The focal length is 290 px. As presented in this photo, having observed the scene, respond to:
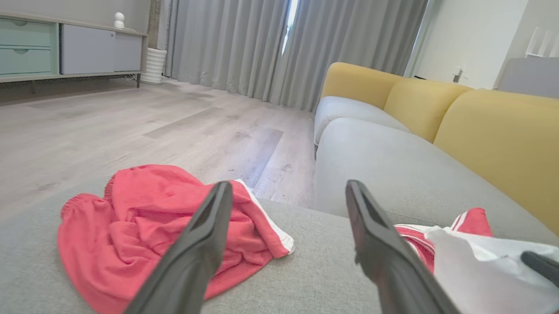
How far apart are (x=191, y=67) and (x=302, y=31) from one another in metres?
1.45

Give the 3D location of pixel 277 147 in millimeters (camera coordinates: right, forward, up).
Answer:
(-14, 1987, 65)

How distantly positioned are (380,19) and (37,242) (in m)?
3.74

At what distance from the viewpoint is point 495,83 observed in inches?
65.43

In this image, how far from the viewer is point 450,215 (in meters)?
0.63

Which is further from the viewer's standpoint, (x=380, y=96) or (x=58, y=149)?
(x=380, y=96)

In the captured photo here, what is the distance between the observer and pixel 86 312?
0.707 feet

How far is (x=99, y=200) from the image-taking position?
326 mm

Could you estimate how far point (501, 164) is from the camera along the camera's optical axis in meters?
1.00

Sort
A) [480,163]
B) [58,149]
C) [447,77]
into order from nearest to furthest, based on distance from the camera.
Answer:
[480,163], [58,149], [447,77]

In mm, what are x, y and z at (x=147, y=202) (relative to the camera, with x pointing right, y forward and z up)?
(-145, 321, -50)

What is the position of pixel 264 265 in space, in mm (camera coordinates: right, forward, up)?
(-15, 294, -111)

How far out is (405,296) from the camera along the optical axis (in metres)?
0.06

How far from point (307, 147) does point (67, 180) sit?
1478 millimetres

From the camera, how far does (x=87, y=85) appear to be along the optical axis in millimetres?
2474

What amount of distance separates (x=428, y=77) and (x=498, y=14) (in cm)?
90.5

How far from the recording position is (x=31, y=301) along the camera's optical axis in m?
0.22

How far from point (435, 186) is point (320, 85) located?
9.901 ft

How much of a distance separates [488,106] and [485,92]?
187 millimetres

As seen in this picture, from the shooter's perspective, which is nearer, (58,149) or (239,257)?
(239,257)

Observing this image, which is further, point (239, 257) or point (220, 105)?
point (220, 105)

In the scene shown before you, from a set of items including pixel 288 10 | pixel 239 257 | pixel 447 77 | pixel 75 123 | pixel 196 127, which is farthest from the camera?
pixel 288 10

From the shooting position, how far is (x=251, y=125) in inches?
94.51
